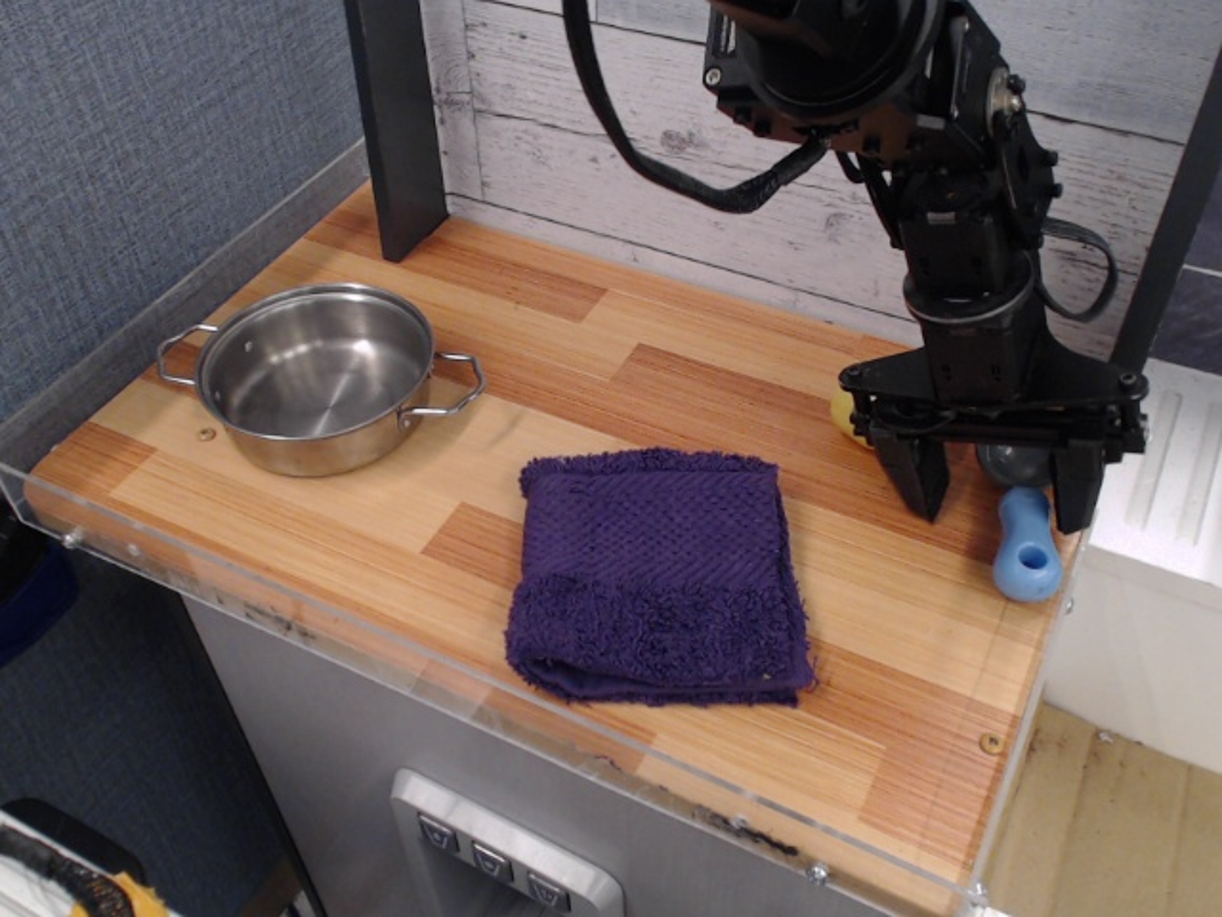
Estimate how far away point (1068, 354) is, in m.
0.398
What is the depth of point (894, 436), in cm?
42.2
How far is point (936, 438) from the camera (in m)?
0.428
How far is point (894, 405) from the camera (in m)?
0.425
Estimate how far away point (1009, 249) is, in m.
0.358
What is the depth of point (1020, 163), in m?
0.329
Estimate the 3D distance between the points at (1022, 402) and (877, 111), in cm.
16.2
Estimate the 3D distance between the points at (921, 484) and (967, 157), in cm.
16.1
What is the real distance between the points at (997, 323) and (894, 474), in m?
0.092
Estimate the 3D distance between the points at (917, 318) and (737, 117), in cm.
11.2
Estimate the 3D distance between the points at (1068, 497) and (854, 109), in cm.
20.7
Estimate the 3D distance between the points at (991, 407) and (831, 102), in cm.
16.7
